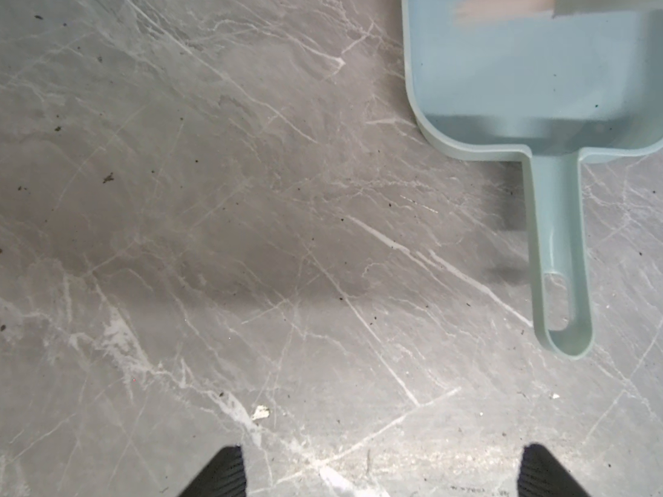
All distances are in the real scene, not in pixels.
Can you measure the spot at pixel 186,182 to the spot at pixel 227,61? Answer: 5 cm
Checking: how far is the spot at pixel 256,336 from the spot at pixel 611,360? Answer: 17 cm
The spot at pixel 227,61 is how far from the camera? Answer: 19 cm
For this image, determine the depth of the spot at pixel 256,336. Answer: 19 cm
